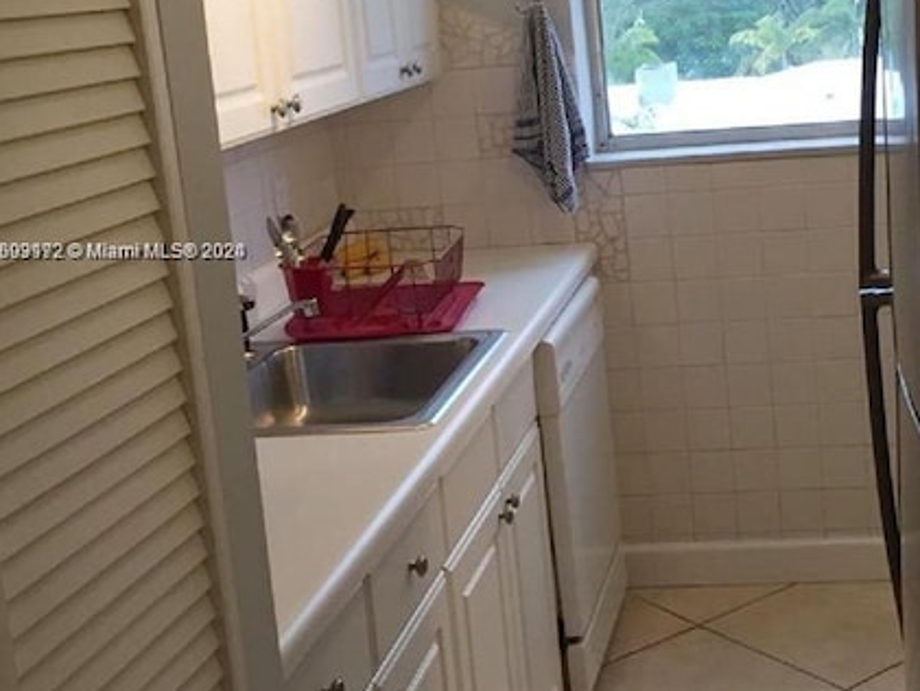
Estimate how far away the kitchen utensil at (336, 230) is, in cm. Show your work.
Opposite edges: (348, 205), (321, 262)
Actual span ≈ 13.4 cm
Apparent span = √((348 - 321)² + (262 - 205)²) = 63 px
Focal length ≈ 1490 px
Distance from the camera = focal length × actual span / apparent span = 1490 × 13.4 / 63 = 316.9 cm
